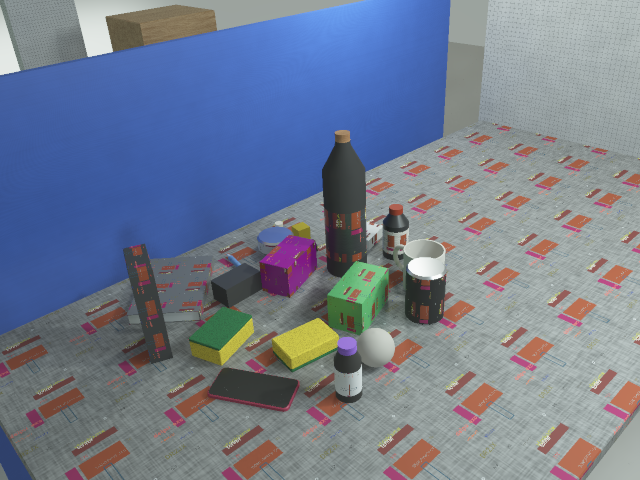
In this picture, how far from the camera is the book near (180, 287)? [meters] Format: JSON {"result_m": 1.2}
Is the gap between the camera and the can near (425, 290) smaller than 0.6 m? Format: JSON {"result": false}
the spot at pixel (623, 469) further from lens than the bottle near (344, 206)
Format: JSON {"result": true}
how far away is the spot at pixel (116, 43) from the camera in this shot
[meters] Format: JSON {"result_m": 2.6}
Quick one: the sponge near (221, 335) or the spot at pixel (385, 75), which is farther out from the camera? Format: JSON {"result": "spot at pixel (385, 75)"}
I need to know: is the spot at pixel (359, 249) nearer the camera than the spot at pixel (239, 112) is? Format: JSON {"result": true}
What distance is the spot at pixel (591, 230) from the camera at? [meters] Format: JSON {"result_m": 1.4}
